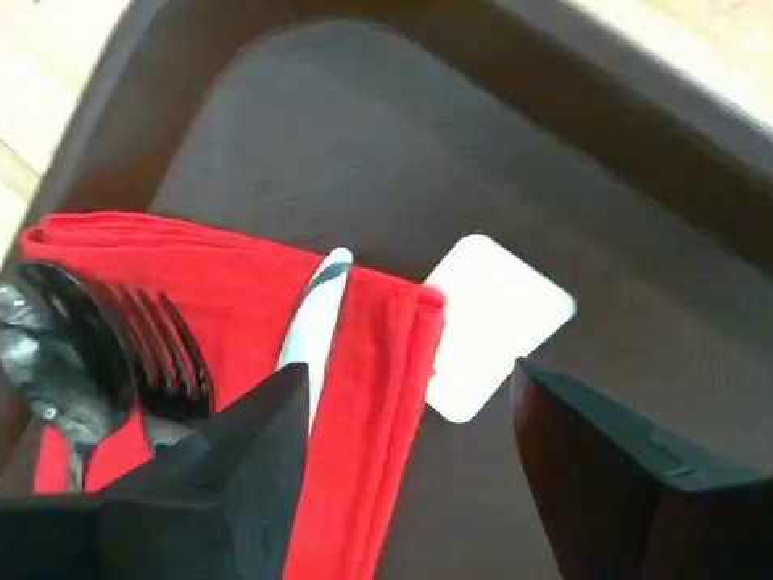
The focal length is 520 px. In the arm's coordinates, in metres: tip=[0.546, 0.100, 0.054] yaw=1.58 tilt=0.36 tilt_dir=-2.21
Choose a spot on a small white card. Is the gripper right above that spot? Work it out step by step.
Small white card: pixel (488, 329)
Spot straight below the gripper: (437, 338)
Offset right in the image ≈ 0.013 m
Offset up in the image ≈ 0.001 m
Image right, in the arm's axes = (cos(yaw), sin(yaw)) = (cos(1.58), sin(1.58)) = (-0.009, 1.000)
Image up, in the arm's axes = (-sin(yaw), cos(yaw)) = (-1.000, -0.009)
Move = offset right × image right + offset up × image up = 0.013 × (-0.009, 1.000) + 0.001 × (-1.000, -0.009) = (-0.001, 0.013) m
Goal = tip + move = (0.546, 0.100) + (-0.001, 0.013) = (0.545, 0.113) m
Length of the move = √((-0.001)² + 0.013²) = 0.013 m
Lined up (within 0.02 m)? 0.013 < 0.02, so yes
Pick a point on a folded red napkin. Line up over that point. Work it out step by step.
Folded red napkin: pixel (366, 387)
Spot straight below the gripper: (437, 338)
Offset right in the image ≈ -0.020 m
Offset up in the image ≈ -0.016 m
Image right, in the arm's axes = (cos(yaw), sin(yaw)) = (cos(1.58), sin(1.58)) = (-0.009, 1.000)
Image up, in the arm's axes = (-sin(yaw), cos(yaw)) = (-1.000, -0.009)
Move = offset right × image right + offset up × image up = -0.020 × (-0.009, 1.000) + (-0.016) × (-1.000, -0.009) = (0.016, -0.020) m
Goal = tip + move = (0.546, 0.100) + (0.016, -0.020) = (0.562, 0.080) m
Length of the move = √(0.016² + (-0.020)²) = 0.026 m
Lined up before moving (within 0.02 m)? 0.026 ≥ 0.02, so no
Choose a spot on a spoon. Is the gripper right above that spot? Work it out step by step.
Spoon: pixel (52, 348)
Spot straight below the gripper: (437, 338)
Offset right in the image ≈ -0.115 m
Offset up in the image ≈ -0.008 m
Image right, in the arm's axes = (cos(yaw), sin(yaw)) = (cos(1.58), sin(1.58)) = (-0.009, 1.000)
Image up, in the arm's axes = (-sin(yaw), cos(yaw)) = (-1.000, -0.009)
Move = offset right × image right + offset up × image up = -0.115 × (-0.009, 1.000) + (-0.008) × (-1.000, -0.009) = (0.009, -0.115) m
Goal = tip + move = (0.546, 0.100) + (0.009, -0.115) = (0.555, -0.015) m
Length of the move = √(0.009² + (-0.115)²) = 0.115 m
Lined up (within 0.02 m)? 0.115 ≥ 0.02, so no
